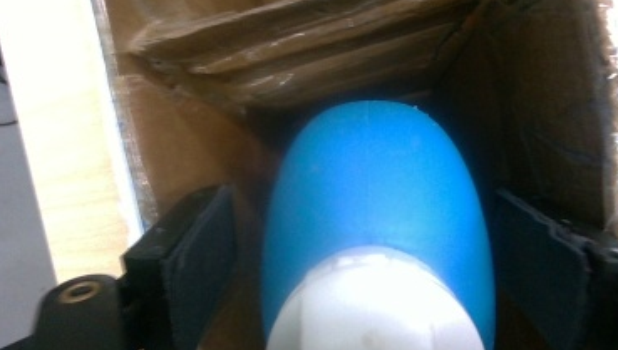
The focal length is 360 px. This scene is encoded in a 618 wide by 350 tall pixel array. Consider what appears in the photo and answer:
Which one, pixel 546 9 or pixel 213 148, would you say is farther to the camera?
pixel 213 148

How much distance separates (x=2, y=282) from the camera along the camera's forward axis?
3.470ft

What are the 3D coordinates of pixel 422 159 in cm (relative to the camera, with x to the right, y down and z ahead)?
(2.5, -0.3, 7.8)

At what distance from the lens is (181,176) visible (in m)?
0.090

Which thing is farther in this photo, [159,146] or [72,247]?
[72,247]

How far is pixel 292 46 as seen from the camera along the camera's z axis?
0.111m

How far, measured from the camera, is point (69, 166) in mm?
291

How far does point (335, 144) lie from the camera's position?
82 millimetres

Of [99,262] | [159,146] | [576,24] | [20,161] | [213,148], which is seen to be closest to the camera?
[576,24]

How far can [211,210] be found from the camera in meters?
0.080

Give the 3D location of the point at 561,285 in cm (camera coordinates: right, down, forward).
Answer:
(4.8, 2.1, 6.6)

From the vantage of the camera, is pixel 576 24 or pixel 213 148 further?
pixel 213 148

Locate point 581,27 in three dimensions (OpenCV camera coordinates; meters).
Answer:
(0.054, -0.029, 0.069)

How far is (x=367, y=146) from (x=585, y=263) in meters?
0.045

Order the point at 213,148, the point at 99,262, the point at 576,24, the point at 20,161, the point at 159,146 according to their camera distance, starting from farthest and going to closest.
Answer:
the point at 20,161 → the point at 99,262 → the point at 213,148 → the point at 159,146 → the point at 576,24

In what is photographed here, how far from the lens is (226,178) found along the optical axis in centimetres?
10.8

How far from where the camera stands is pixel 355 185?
0.073 m

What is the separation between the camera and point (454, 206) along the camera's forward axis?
7.4 centimetres

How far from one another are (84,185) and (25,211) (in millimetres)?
979

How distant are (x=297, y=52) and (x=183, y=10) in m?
0.037

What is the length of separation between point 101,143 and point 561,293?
0.305 m

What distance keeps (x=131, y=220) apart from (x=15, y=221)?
3.415 ft

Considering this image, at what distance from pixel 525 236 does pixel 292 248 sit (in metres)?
0.051
